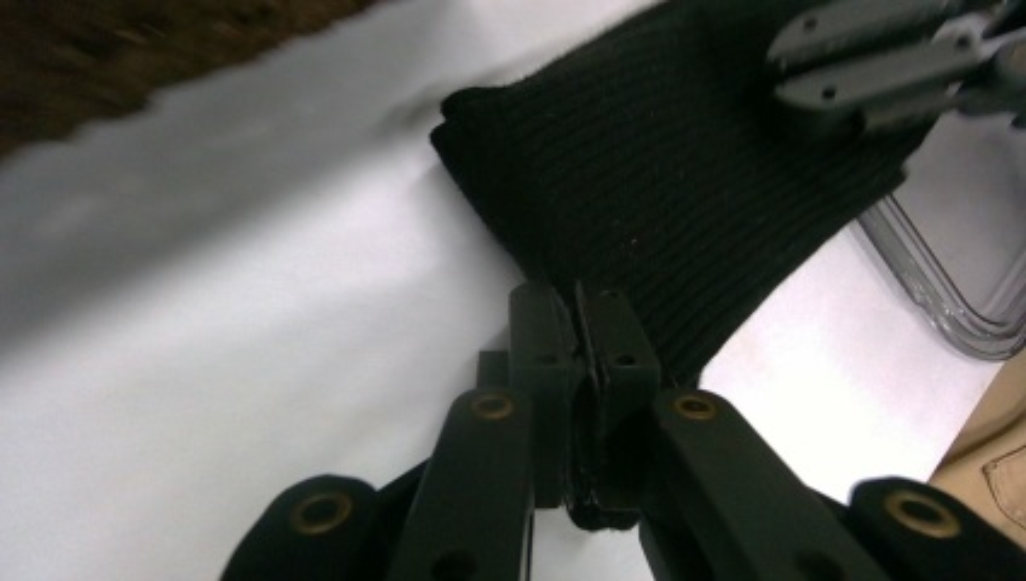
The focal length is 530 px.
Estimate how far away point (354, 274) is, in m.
0.112
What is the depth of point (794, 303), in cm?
15.2
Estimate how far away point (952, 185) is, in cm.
18.4
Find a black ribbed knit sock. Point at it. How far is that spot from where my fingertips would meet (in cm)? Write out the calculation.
Where the fingertips would meet: at (558, 325), depth: about 11.4 cm
Black ribbed knit sock: at (627, 175), depth: about 10.8 cm
Ahead = object depth - fingertip depth = 10.8 - 11.4 = -0.6 cm
Right of the fingertips: about 1.4 cm
Down from the fingertips: about -3.1 cm
Distance = sqrt(ahead^2 + right^2 + down^2) = sqrt((-0.6)^2 + 1.4^2 + (-3.1)^2) = 3.5 cm
